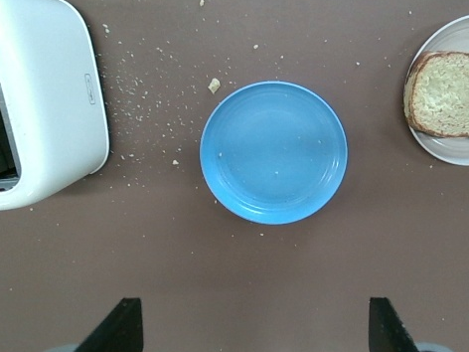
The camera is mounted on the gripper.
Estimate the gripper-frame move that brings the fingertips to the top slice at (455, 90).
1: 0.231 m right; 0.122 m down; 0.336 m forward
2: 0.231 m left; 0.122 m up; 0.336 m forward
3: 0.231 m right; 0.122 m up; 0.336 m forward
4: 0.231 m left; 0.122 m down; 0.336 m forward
3: 0.231 m right; 0.122 m up; 0.336 m forward
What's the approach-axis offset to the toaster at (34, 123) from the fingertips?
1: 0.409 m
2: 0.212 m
2: 0.212 m
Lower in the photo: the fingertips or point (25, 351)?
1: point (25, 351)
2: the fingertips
1: point (25, 351)
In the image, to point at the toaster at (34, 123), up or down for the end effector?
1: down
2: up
2: up
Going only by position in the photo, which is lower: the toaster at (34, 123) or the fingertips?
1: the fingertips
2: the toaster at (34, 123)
1: the fingertips
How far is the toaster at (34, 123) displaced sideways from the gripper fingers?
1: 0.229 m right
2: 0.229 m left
2: 0.229 m left
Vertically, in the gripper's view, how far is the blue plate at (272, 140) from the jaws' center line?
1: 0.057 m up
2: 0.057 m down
1: 0.057 m up
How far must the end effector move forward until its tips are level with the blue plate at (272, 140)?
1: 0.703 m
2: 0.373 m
2: 0.373 m
